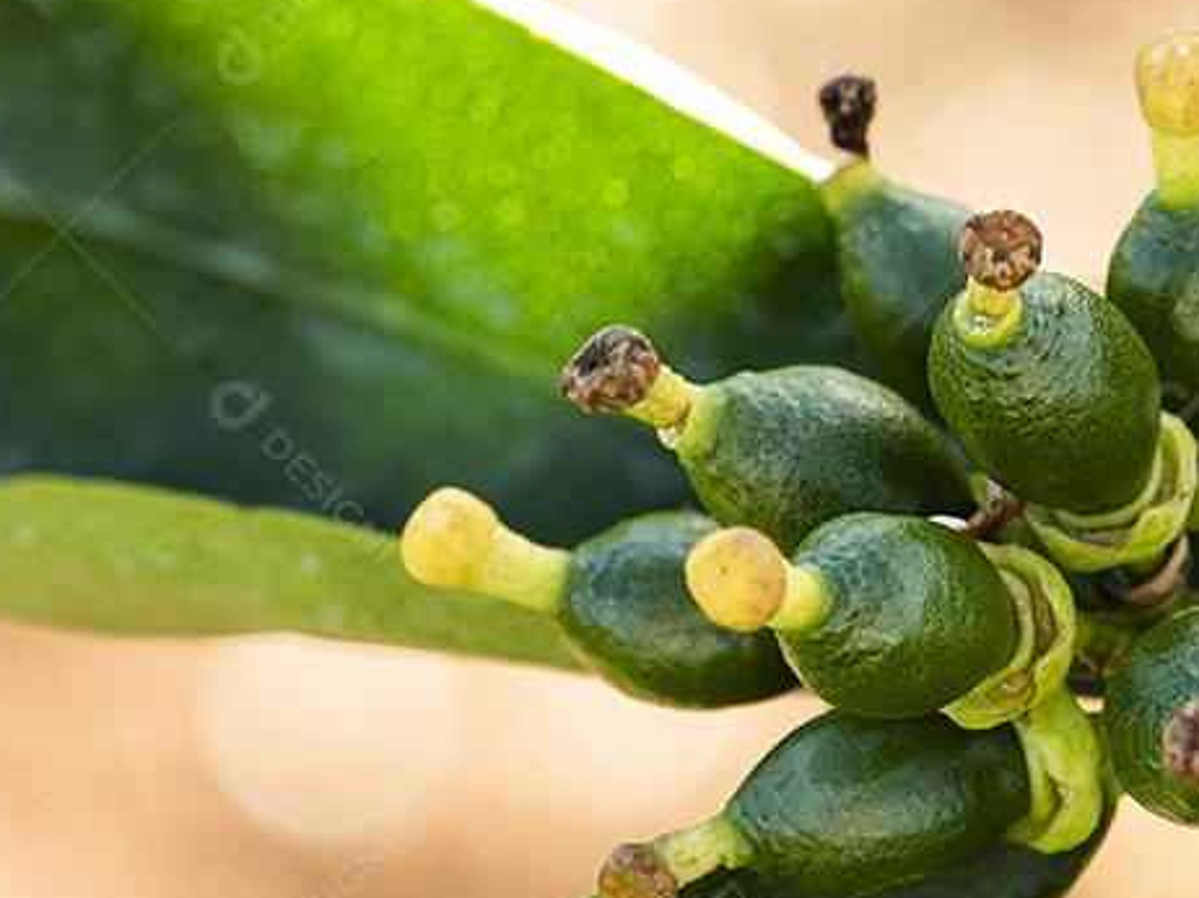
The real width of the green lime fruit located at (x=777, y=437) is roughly 0.8 centimetres.
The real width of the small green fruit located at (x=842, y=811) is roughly 0.8 centimetres.
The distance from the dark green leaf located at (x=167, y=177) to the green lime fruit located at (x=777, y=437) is 5.5 centimetres.
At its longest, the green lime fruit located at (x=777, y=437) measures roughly 2.0 centimetres.
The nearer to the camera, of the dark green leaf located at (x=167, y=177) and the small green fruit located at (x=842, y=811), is the small green fruit.
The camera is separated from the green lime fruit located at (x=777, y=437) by 21.2 centimetres.
